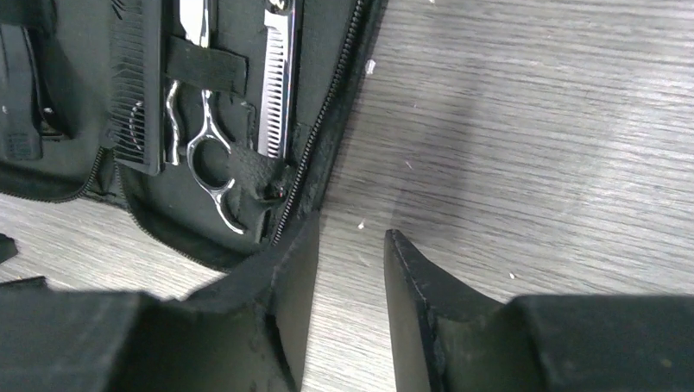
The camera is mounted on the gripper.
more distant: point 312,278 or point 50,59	Point 50,59.
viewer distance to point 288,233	132 millimetres.
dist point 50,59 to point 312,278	144 millimetres.
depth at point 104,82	163 millimetres.
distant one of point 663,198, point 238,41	Point 238,41.
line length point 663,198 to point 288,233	122 millimetres.
